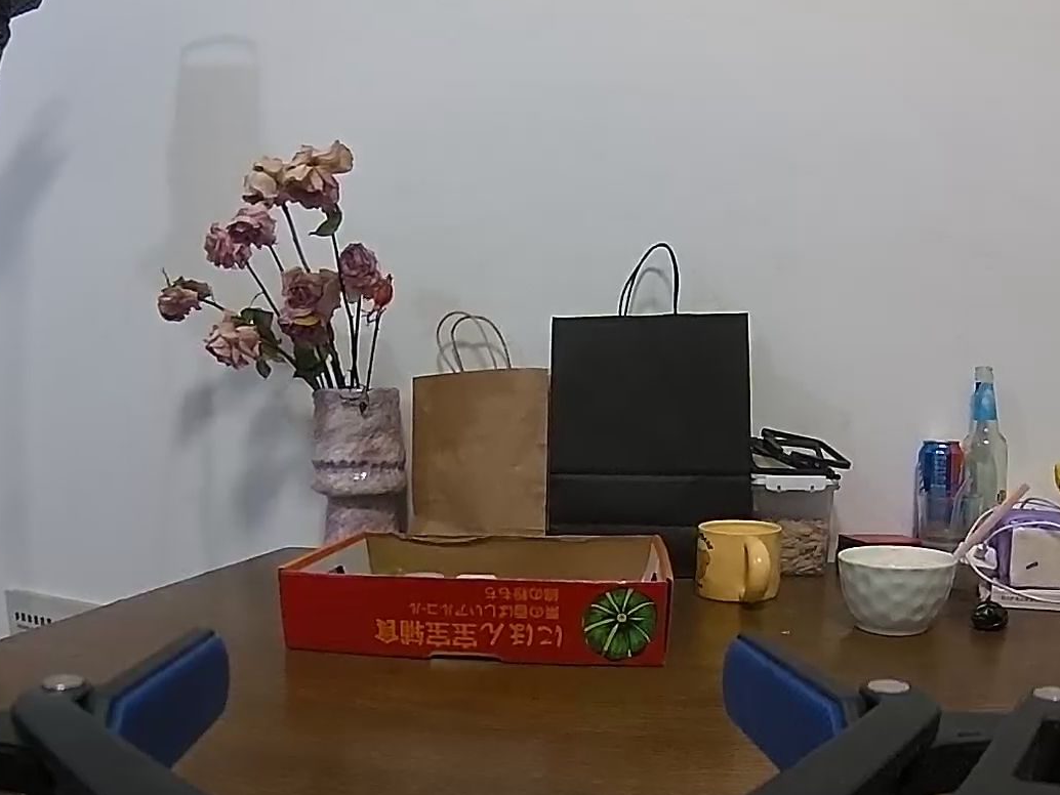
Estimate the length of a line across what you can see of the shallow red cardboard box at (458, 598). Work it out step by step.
Actual size ≈ 32.6 cm
Opposite edges: (280, 597), (669, 601)
Size in pixels = √((669 - 280)² + (601 - 597)²) = 389 px
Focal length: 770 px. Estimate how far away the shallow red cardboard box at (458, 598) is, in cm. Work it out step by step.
Depth = focal length × actual size / size in pixels = 770 × 32.6 / 389 = 64.5 cm
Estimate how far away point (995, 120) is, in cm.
85.4
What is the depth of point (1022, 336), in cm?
87.3
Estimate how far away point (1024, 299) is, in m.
0.87
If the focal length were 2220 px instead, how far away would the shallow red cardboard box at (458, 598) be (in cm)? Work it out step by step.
Depth = focal length × actual size / size in pixels = 2220 × 32.6 / 389 = 186.0 cm
